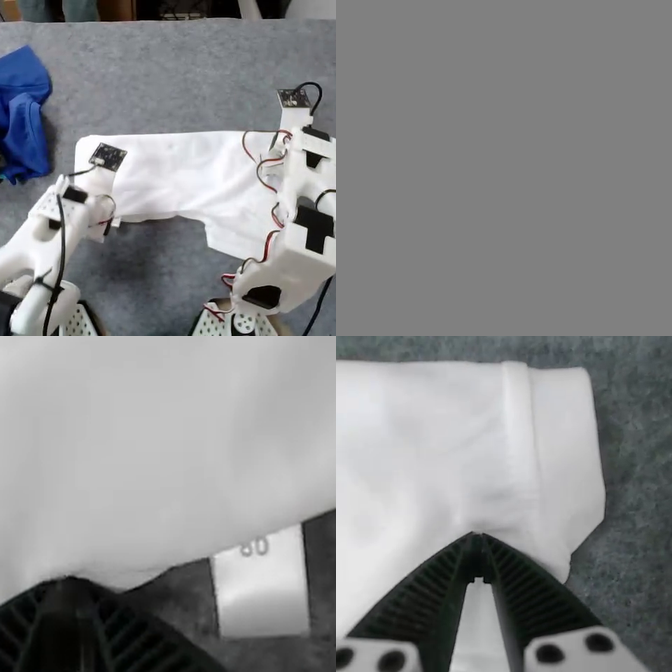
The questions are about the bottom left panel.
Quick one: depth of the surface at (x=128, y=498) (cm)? I'd estimate 11.6 centimeters.
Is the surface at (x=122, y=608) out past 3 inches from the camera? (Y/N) Y
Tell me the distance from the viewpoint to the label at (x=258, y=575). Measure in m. It's about 0.122 meters away.
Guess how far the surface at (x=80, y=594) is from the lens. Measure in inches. I'd say 4.5 inches.
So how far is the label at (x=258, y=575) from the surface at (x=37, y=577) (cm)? 4.0 centimeters
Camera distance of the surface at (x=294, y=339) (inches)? I'd estimate 4.2 inches.
